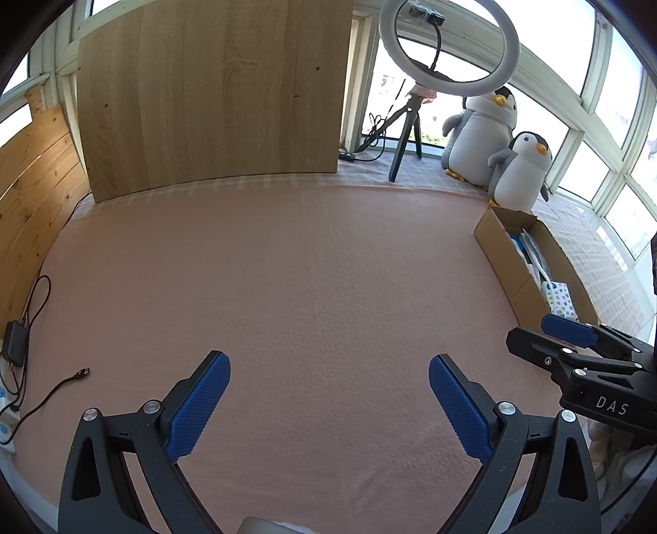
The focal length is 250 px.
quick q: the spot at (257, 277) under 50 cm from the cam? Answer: Yep.
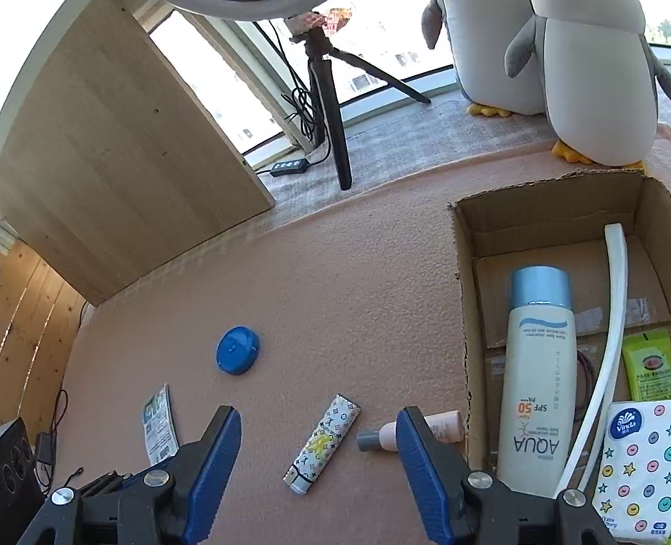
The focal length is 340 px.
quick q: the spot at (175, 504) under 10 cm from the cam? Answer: Yep.
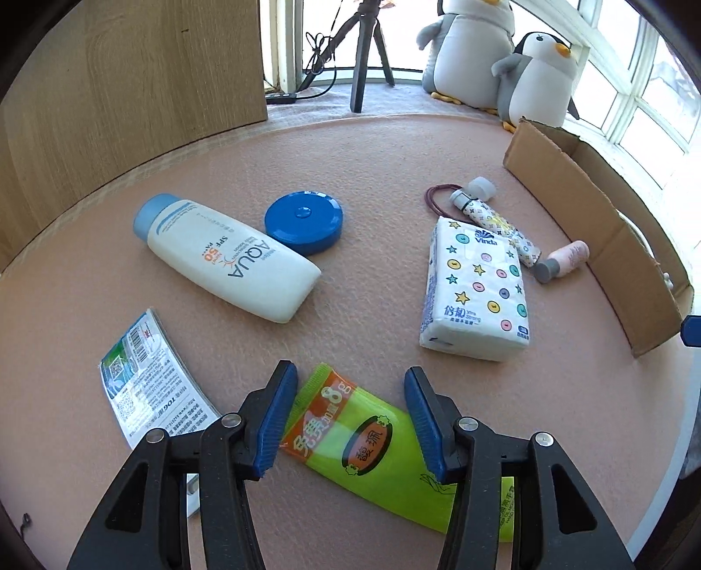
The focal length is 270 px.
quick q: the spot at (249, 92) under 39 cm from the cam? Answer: Yep.
